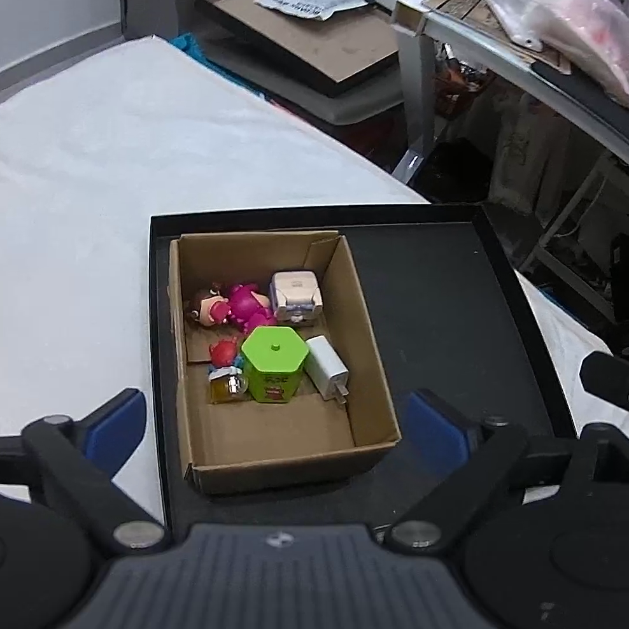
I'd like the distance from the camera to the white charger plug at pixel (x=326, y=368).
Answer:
15.7 in
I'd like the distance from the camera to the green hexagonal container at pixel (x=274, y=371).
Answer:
14.9 in
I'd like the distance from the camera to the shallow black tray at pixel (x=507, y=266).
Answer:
20.5 in
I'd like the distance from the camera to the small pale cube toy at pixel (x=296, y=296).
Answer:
16.9 in
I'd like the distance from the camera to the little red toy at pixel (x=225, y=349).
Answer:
16.3 in
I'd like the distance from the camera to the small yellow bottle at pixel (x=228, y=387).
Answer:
15.6 in
